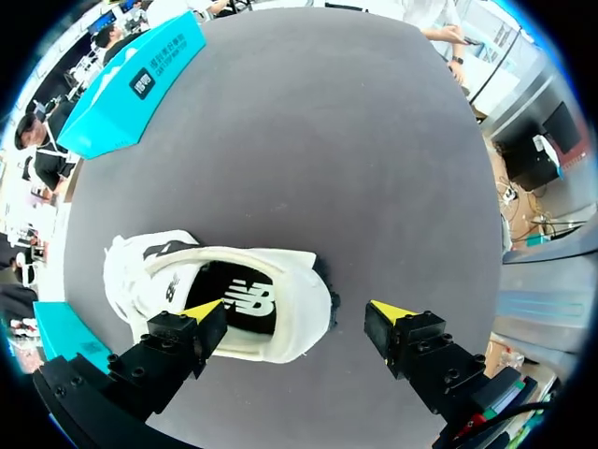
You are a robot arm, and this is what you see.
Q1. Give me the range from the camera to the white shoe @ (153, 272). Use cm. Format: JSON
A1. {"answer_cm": 12.6}

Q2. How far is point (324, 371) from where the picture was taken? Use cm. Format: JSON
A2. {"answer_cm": 17.9}

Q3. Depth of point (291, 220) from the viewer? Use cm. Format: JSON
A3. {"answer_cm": 21.2}

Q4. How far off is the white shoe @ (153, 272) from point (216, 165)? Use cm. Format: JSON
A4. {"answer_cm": 15.8}

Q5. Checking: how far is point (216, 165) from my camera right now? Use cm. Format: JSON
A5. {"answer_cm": 23.1}

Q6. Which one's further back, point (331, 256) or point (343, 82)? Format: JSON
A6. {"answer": "point (343, 82)"}

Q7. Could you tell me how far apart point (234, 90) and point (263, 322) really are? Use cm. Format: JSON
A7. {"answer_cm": 33.5}

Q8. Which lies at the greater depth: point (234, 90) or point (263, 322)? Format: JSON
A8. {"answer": "point (234, 90)"}

